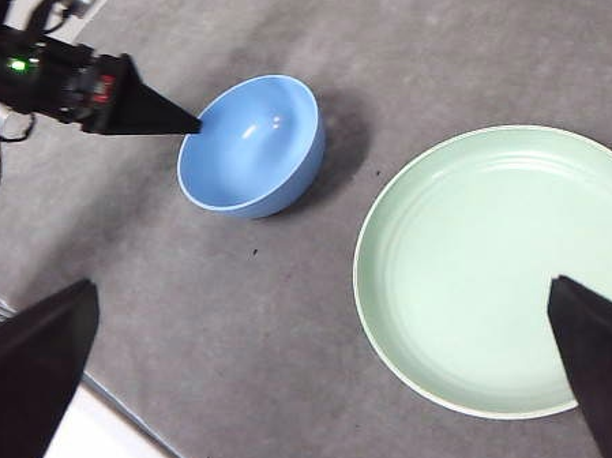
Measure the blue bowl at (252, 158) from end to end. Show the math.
Real span ≈ 12.8 cm
Edge pixels: (214, 210), (300, 81)
Span in the image = sqrt((300 - 214)^2 + (210 - 81)^2) = 155 px
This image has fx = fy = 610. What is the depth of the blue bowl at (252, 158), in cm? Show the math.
Distance from the camera = focal length * real span / span in the image = 610 * 12.8 / 155 = 50.4 cm
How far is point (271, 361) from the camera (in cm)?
44.5
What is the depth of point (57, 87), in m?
0.452
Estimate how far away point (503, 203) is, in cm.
42.8
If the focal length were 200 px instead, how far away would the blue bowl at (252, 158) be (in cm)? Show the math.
Distance from the camera = focal length * real span / span in the image = 200 * 12.8 / 155 = 16.5 cm
